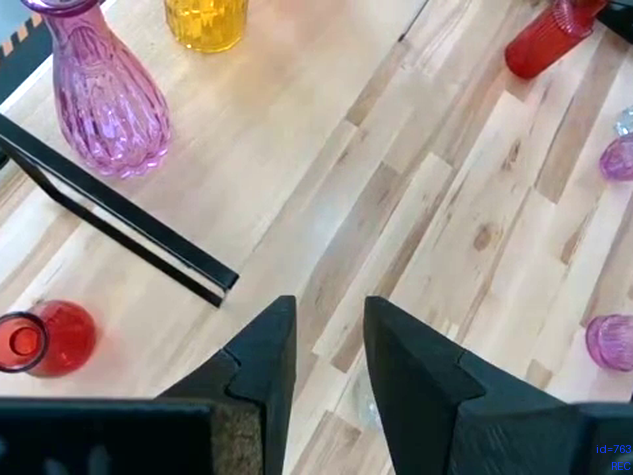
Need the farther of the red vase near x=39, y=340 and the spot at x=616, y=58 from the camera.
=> the spot at x=616, y=58
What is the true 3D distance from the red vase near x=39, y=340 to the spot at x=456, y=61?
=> approx. 56.4 centimetres
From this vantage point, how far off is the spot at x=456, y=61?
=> approx. 57.1 centimetres
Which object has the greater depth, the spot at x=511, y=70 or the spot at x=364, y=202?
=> the spot at x=511, y=70
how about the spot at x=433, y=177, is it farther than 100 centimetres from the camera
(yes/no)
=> no
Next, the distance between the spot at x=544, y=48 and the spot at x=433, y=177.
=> approx. 21.7 centimetres
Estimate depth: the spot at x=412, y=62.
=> approx. 55.4 centimetres
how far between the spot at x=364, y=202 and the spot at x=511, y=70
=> approx. 29.4 centimetres
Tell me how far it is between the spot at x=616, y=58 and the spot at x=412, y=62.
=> approx. 33.0 centimetres
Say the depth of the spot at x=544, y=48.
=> approx. 54.2 centimetres
